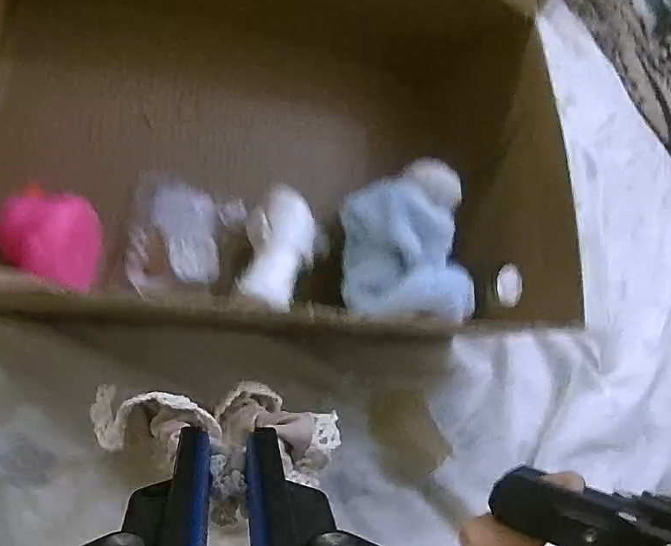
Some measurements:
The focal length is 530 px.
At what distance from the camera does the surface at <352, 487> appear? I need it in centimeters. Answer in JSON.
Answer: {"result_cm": 24.4}
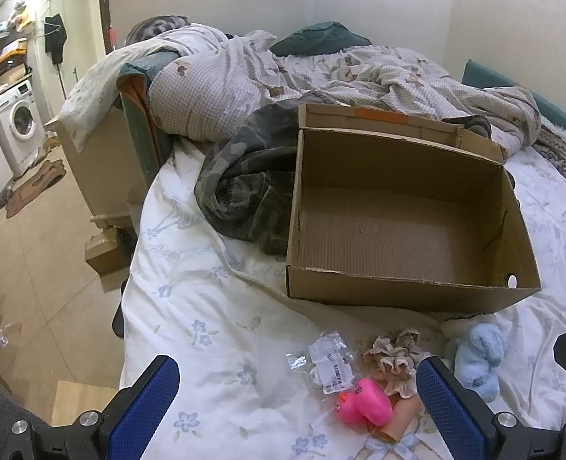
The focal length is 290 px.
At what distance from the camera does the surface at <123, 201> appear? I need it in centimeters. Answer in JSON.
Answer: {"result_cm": 90.8}
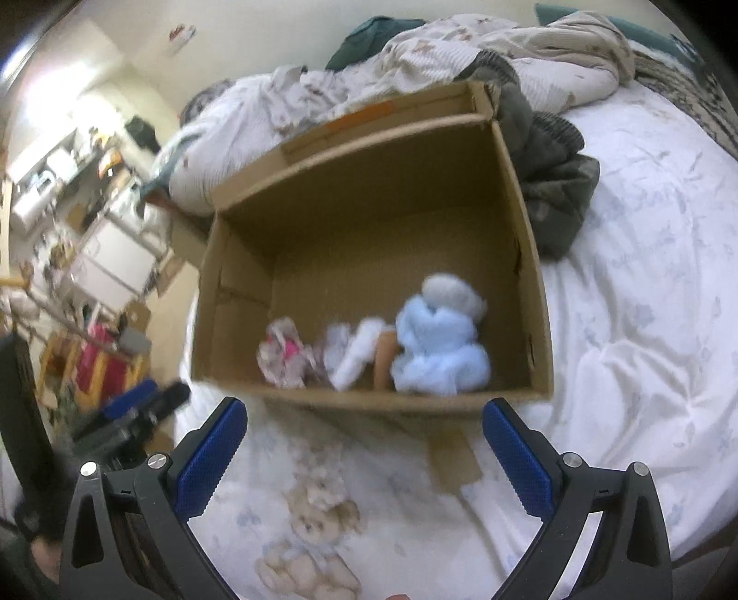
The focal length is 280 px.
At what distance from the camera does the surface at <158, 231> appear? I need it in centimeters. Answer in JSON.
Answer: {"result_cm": 72.5}
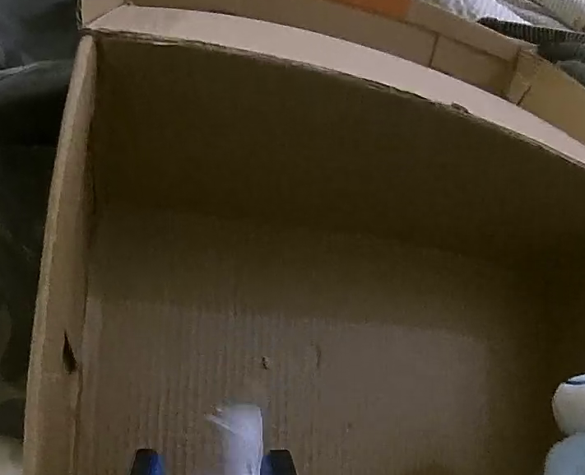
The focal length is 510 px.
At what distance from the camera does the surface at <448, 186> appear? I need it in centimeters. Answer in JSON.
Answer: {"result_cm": 22.2}
